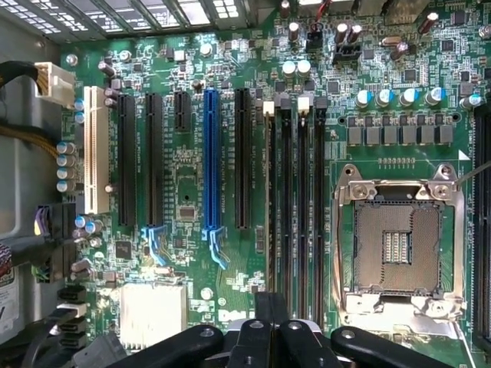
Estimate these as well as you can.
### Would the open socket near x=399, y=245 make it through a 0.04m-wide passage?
no

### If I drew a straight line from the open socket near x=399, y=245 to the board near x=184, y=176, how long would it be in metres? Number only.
0.146

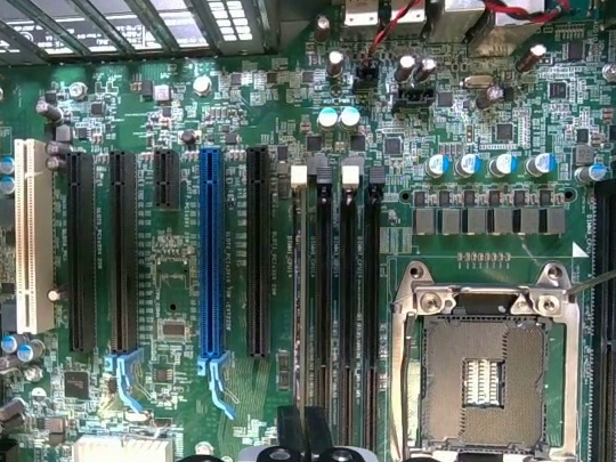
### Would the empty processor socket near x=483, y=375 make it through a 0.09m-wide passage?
yes

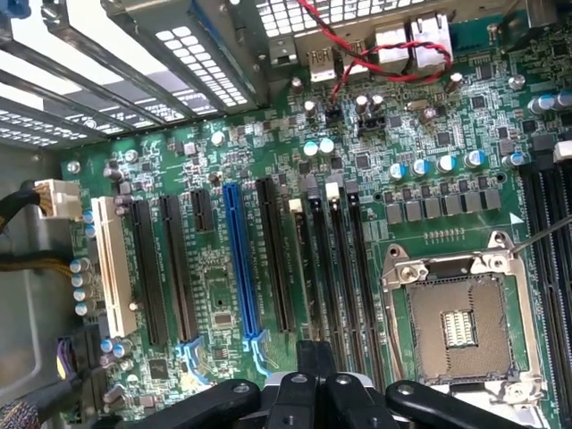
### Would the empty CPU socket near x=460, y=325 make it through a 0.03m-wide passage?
no

